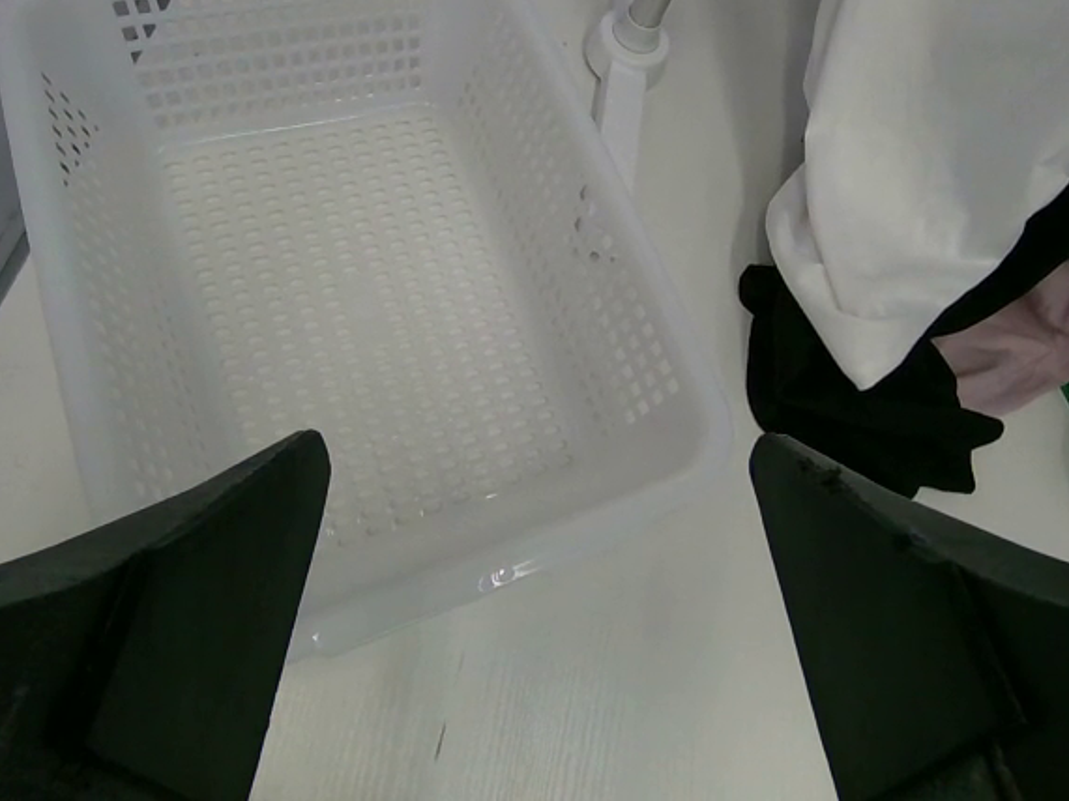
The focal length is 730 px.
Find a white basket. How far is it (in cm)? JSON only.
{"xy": [324, 201], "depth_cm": 44.8}
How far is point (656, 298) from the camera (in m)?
0.36
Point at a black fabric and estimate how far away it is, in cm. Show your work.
Location: (903, 431)
Opposite edges: (751, 340), (974, 447)
Apparent size = √((974 - 751)² + (447 - 340)²) = 247 px
Real size ≈ 14.9 cm
Depth = focal length × real size / apparent size = 730 × 14.9 / 247 = 44.0 cm
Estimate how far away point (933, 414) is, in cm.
44.6
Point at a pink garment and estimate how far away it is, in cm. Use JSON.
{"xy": [1062, 328], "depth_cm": 51.1}
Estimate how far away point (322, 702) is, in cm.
35.3
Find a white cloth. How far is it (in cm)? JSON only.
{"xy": [978, 72], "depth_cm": 41.4}
